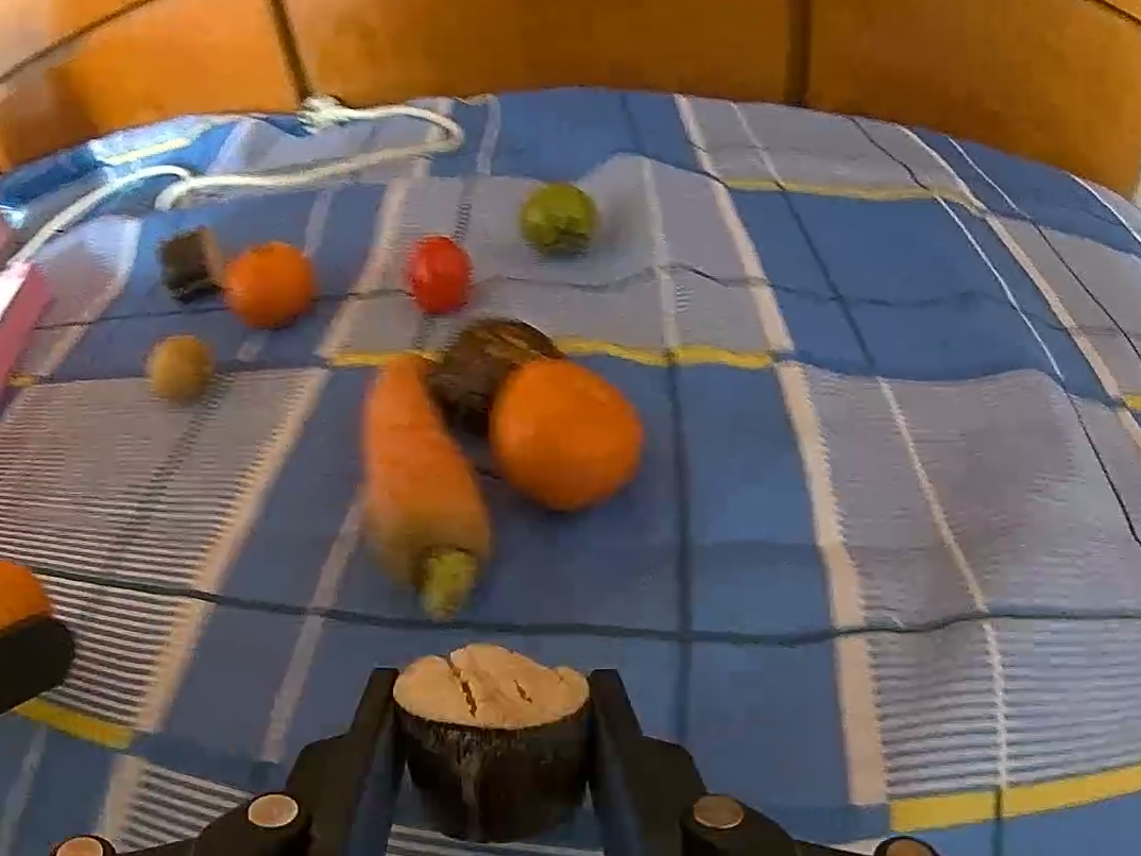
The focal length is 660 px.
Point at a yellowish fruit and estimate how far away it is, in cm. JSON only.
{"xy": [179, 366], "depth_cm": 22.3}
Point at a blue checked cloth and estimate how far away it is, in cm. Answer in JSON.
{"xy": [975, 549], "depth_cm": 14.2}
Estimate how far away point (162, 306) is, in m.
0.290
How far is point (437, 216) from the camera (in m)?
0.288
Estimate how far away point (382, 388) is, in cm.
19.9
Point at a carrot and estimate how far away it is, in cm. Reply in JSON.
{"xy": [427, 520], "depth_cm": 15.0}
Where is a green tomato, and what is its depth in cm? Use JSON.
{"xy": [557, 219], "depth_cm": 24.6}
